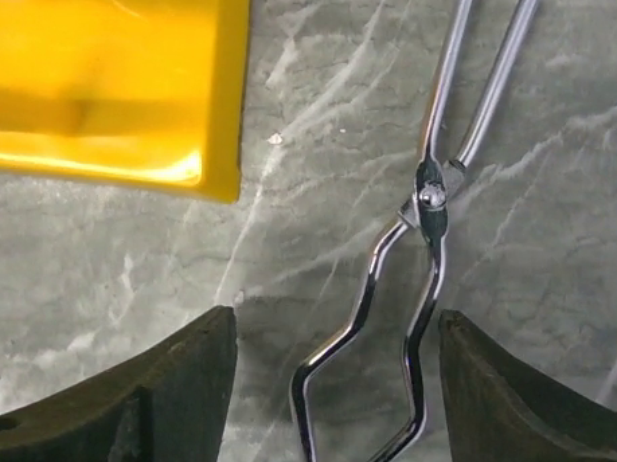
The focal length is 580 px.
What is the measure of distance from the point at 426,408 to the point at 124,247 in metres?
0.092

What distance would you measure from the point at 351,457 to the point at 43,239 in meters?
0.102

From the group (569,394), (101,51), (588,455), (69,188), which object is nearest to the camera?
(588,455)

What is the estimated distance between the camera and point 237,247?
156 mm

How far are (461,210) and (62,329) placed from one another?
4.41 inches

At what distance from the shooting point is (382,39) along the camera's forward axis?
0.480 ft

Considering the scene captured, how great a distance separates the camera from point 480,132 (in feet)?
0.477

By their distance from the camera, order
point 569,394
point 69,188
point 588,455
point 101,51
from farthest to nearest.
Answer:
point 69,188 > point 101,51 > point 569,394 > point 588,455

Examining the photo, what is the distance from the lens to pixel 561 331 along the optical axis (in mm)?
149

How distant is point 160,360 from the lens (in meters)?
0.106

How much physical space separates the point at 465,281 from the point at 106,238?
0.314 feet

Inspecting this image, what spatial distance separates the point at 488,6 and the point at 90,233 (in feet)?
0.387

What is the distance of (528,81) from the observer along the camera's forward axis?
0.143 meters

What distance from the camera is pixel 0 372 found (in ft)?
0.547

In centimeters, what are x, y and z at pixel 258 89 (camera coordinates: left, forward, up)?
(1.2, 15.1, 3.6)

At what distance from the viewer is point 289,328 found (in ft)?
0.514

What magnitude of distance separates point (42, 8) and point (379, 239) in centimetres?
9.6

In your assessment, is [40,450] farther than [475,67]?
No

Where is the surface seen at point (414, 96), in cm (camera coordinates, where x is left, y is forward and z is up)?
(-2.7, 14.7, 3.4)

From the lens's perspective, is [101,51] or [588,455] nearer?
[588,455]

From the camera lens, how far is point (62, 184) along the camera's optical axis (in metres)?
0.159

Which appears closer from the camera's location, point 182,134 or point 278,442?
point 182,134

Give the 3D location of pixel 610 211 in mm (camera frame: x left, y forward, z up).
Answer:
(-78, 144, 5)
